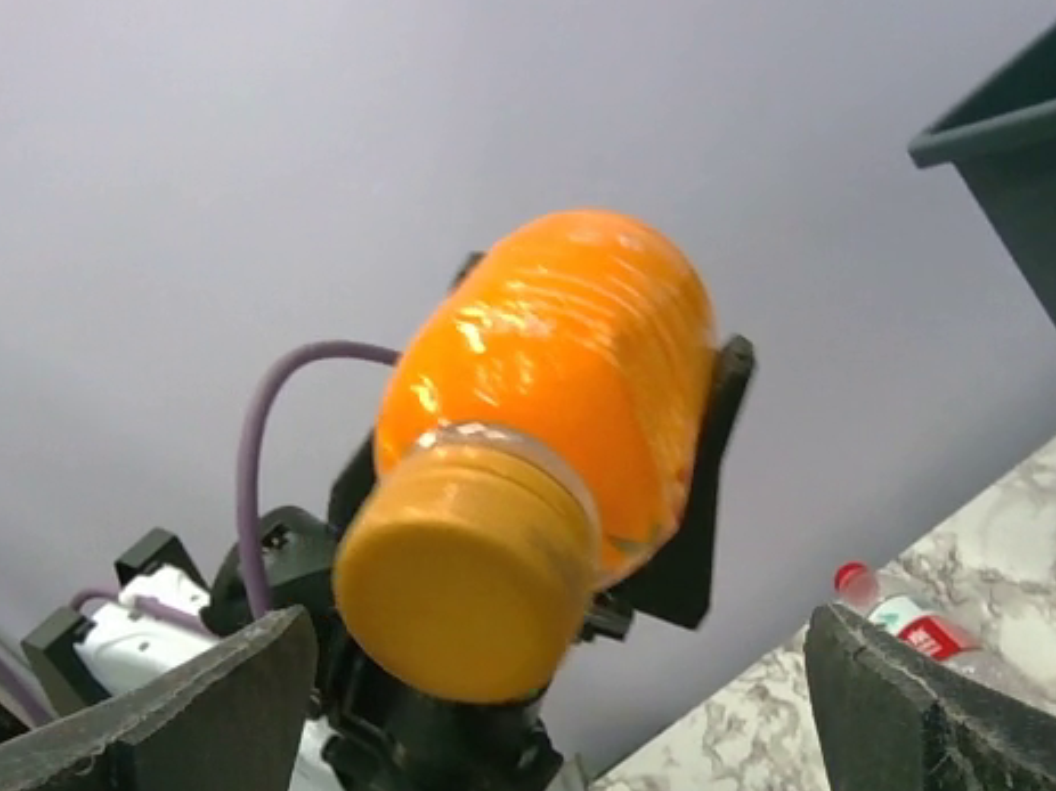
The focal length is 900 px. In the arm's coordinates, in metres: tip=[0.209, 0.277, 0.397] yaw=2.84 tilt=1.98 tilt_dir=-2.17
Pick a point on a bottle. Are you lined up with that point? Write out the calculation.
Bottle: pixel (541, 413)
Going straight down, the gripper lands: below the image
Gap right in the image ≈ 0.017 m
Gap up in the image ≈ 0.017 m
Image right, in the arm's axes = (cos(yaw), sin(yaw)) = (cos(2.84), sin(2.84)) = (-0.955, 0.297)
Image up, in the arm's axes = (-sin(yaw), cos(yaw)) = (-0.297, -0.955)
Move = gap right * image right + gap up * image up = 0.017 * (-0.955, 0.297) + 0.017 * (-0.297, -0.955) = (-0.021, -0.011) m
Target = tip + move = (0.209, 0.277) + (-0.021, -0.011) = (0.188, 0.266) m
Distance to move = sqrt((-0.021)^2 + (-0.011)^2) = 0.024 m
Lined up (within 0.02 m)? 0.024 >= 0.02, so no
